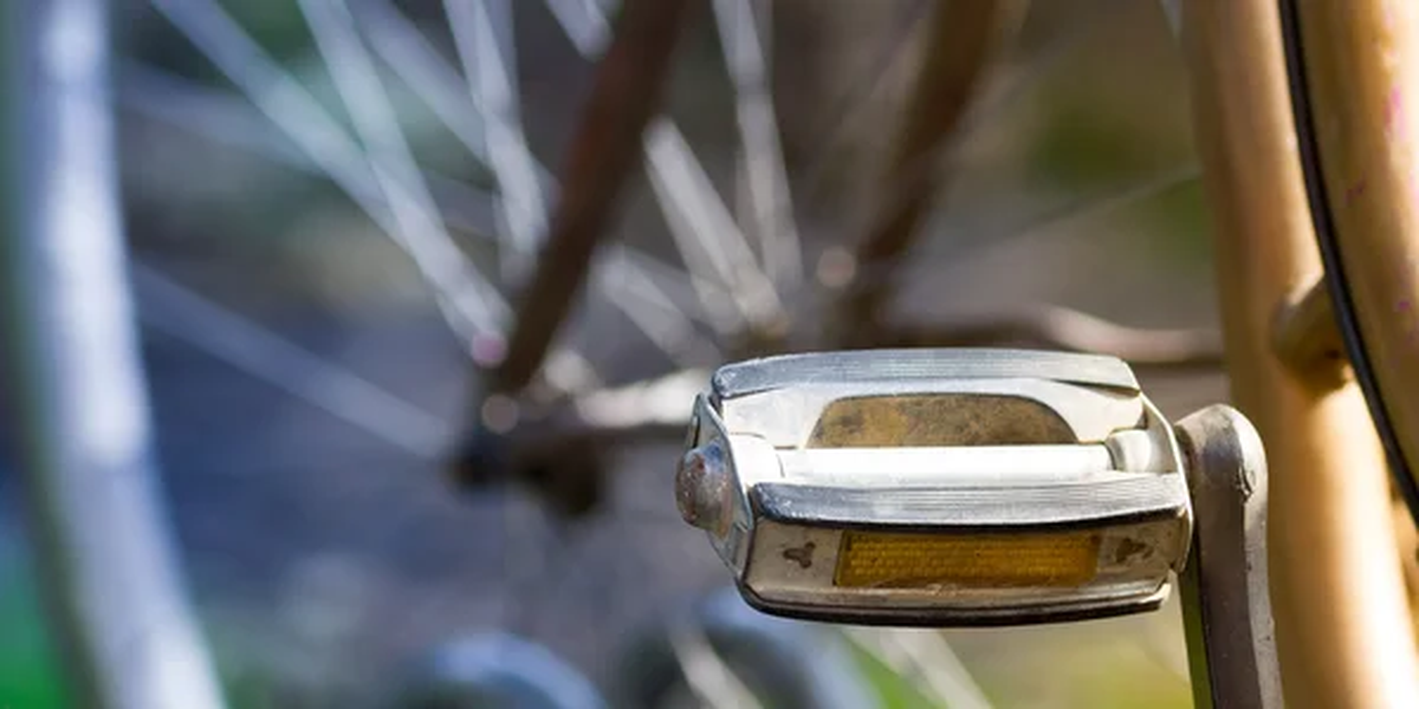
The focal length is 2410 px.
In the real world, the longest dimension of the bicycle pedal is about 10 cm.
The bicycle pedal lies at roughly 45 cm from the camera.
